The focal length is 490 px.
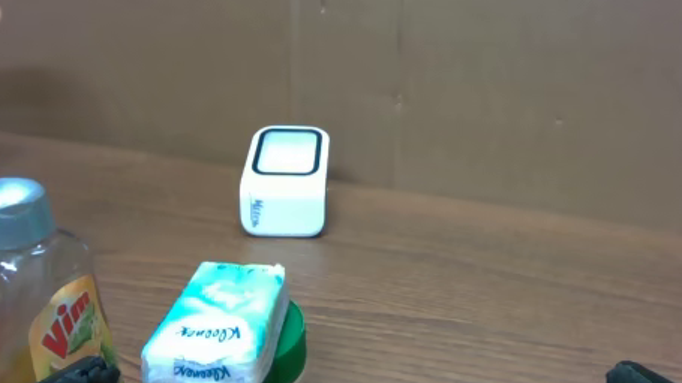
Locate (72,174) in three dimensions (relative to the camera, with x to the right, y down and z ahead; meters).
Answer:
(-0.369, -0.023, 0.694)

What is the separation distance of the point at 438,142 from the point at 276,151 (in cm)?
20.6

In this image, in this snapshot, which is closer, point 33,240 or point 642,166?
point 33,240

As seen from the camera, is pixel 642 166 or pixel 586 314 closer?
pixel 586 314

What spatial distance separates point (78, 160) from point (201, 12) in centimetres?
29.1

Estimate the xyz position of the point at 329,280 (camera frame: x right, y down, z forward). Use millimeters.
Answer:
(-11, 84, 455)

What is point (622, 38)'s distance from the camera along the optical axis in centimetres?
49.9

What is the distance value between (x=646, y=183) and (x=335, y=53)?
0.406m

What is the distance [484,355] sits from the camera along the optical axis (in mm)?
359

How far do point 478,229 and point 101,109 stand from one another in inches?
24.51

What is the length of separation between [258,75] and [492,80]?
1.015 ft

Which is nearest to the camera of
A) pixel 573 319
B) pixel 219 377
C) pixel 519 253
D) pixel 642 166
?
pixel 219 377

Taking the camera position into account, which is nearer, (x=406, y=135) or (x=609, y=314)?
(x=609, y=314)

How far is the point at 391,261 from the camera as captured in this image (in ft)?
1.595

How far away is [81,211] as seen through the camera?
22.98 inches

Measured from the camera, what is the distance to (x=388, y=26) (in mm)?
584

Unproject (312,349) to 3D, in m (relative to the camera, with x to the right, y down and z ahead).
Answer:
(-0.021, 0.120, 0.368)

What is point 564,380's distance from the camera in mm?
334

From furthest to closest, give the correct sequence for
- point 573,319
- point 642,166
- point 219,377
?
1. point 642,166
2. point 573,319
3. point 219,377

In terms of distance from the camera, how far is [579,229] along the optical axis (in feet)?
1.808

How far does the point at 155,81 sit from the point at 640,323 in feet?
2.270

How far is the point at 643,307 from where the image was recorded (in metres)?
0.414

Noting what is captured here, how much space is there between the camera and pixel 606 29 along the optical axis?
502 mm
